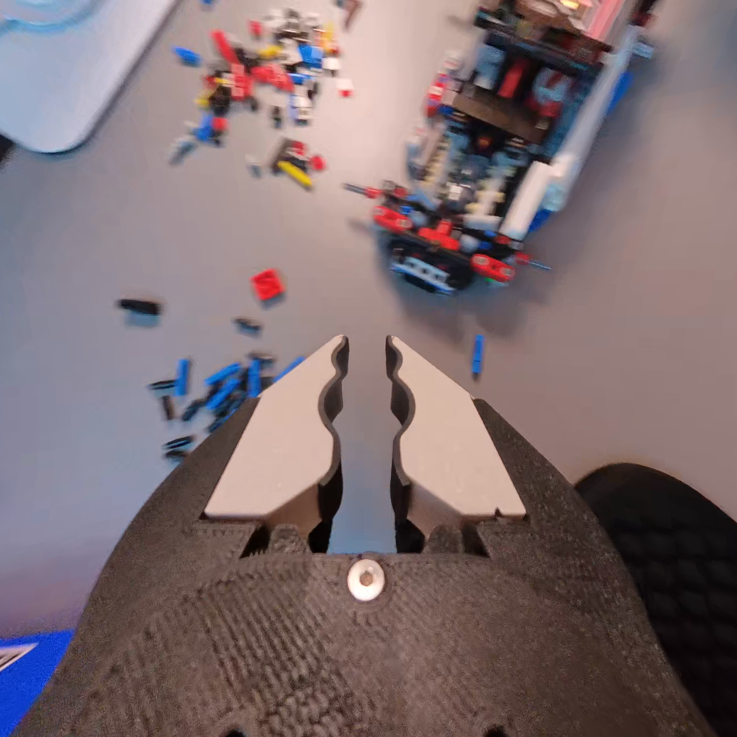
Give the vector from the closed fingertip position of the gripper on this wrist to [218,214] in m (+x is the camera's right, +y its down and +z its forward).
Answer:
(-0.100, -0.089, 0.055)

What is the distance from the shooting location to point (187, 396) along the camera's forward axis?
0.201 meters

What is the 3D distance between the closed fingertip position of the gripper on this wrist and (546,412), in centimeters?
12.7

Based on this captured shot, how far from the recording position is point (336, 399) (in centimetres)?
10.7

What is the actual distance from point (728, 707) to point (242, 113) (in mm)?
450

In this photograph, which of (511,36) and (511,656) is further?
(511,36)

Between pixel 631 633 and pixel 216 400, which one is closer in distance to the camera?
pixel 631 633

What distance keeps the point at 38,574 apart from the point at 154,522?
0.236 meters

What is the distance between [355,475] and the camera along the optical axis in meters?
0.196

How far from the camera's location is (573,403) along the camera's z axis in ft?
0.641

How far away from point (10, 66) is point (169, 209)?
147mm

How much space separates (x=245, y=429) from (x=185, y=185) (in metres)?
0.209

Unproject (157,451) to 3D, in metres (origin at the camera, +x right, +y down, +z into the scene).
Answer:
(-0.136, 0.054, 0.200)

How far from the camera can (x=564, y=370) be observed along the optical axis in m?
0.197

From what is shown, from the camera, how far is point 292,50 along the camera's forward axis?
205 millimetres

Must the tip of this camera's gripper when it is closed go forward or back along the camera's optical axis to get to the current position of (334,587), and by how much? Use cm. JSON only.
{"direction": "back", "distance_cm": 10.3}

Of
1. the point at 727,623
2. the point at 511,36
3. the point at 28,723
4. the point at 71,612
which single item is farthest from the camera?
the point at 71,612

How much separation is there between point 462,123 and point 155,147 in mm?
202

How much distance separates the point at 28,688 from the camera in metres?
0.145

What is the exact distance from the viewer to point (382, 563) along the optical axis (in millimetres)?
52

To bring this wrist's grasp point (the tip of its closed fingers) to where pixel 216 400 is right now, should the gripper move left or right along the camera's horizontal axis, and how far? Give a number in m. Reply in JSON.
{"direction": "left", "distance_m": 0.096}

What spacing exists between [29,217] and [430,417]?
0.981 ft

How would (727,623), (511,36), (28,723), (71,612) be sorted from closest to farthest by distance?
(28,723) → (511,36) → (727,623) → (71,612)

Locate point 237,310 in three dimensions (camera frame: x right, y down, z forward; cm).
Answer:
(-8.6, -3.8, 20.4)

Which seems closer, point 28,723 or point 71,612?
point 28,723

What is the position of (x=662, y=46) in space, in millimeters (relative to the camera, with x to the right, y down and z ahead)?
(196, -215, 207)

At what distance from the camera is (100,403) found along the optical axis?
20.2 cm
